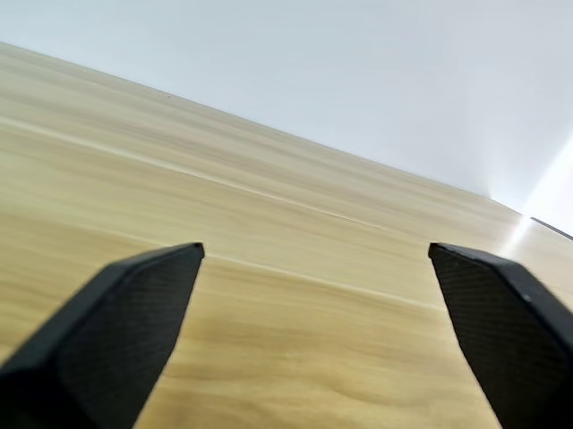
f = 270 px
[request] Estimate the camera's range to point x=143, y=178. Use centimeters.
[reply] Roughly 23.9 cm.
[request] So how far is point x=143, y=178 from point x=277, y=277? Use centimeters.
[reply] 15.4 cm
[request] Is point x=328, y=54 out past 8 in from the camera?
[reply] yes
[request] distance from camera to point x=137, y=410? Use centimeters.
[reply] It's about 6.0 cm away.
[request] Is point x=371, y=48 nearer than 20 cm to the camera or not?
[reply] no
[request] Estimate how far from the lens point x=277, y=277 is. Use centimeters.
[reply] It's 18.2 cm away.
